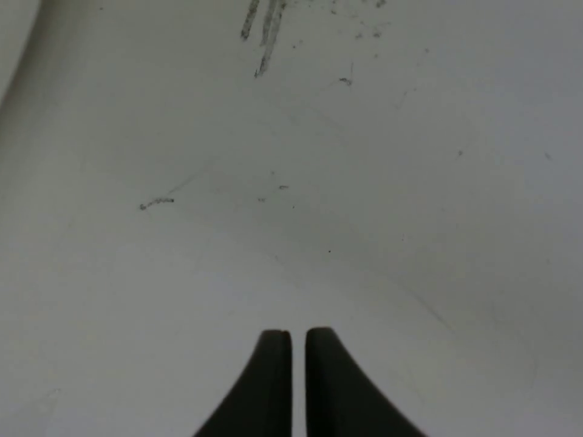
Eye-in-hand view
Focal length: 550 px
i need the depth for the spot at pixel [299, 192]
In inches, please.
10.9in
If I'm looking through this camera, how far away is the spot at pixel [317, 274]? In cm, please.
26.8cm
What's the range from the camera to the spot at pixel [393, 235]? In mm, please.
281mm
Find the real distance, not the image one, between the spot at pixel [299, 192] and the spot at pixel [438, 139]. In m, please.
0.083m
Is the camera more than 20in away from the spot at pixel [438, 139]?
no
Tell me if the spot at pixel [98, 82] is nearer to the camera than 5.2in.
no
